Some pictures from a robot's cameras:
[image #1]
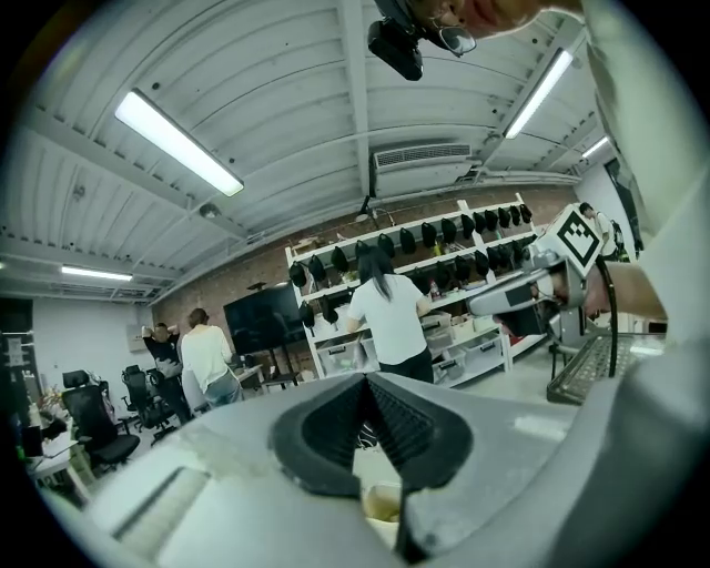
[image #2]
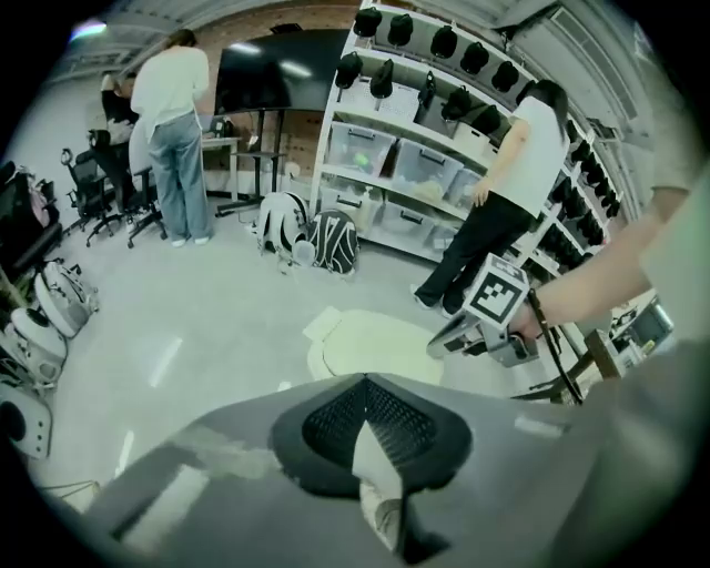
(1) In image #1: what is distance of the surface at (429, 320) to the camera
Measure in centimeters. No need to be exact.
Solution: 144 centimetres.
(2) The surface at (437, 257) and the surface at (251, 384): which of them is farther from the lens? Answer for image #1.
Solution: The surface at (251, 384).
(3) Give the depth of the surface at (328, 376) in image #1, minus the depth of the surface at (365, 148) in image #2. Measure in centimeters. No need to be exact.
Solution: 64 centimetres.
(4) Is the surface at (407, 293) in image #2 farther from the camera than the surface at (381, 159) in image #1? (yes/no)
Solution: No.
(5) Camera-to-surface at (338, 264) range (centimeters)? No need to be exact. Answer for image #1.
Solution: 151 centimetres.
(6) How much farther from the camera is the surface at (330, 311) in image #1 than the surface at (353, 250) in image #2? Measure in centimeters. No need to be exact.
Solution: 46 centimetres.
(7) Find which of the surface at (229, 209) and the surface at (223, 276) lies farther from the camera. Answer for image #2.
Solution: The surface at (229, 209).
